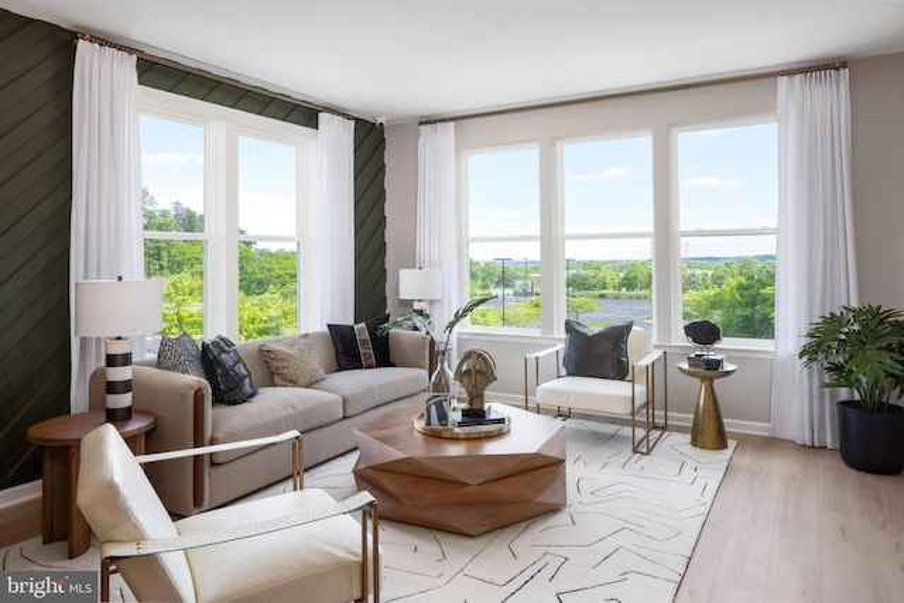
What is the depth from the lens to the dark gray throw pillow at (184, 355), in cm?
339.1
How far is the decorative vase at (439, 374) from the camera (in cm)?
328.3
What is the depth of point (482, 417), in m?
3.152
